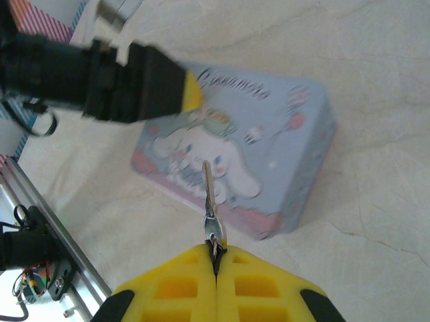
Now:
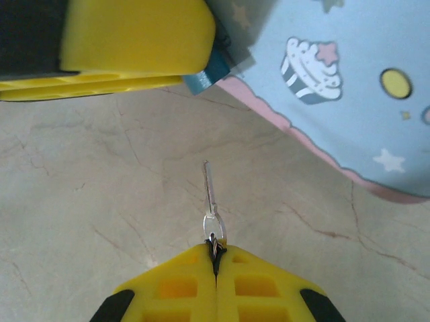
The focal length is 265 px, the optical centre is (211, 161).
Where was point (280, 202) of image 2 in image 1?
[324, 219]
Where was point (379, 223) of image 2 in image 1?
[373, 227]
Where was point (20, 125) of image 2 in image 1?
[144, 178]
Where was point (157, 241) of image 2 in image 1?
[259, 244]
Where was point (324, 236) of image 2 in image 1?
[348, 235]
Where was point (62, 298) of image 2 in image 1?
hidden
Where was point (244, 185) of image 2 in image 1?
[303, 211]
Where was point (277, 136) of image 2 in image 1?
[318, 184]
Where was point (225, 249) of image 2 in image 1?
on the gripper
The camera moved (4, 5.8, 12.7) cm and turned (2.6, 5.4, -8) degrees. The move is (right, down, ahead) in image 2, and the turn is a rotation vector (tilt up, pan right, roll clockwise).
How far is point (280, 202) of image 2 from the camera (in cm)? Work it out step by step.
Same point in image 1: (324, 219)
Lens distortion: small
Without the rotation = (324, 219) rotated by (-2.6, -5.4, 8) degrees = (287, 243)
Disparity in y = 243 - 202 = 41 px
Pixels from centre = 243 - 161 = 82 px
Depth = (focal length × move down - pixels from centre × move ahead) / disparity = (265 × 5.8 - 82 × 12.7) / 41 = (1537 - 1041.4) / 41 = 495.6 / 41 = 12.1 cm
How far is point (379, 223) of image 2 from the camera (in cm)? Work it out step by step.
Same point in image 1: (373, 227)
Lens distortion: small
Without the rotation = (373, 227) rotated by (-2.6, -5.4, 8) degrees = (332, 256)
Disparity in x = 332 - 379 = -47 px
Pixels from centre = 332 - 211 = 121 px
Depth = (focal length × move right - pixels from centre × move ahead) / disparity = (265 × 4 - 121 × 12.7) / (-47) = (1060 - 1536.7) / (-47) = -476.7 / (-47) = 10.1 cm
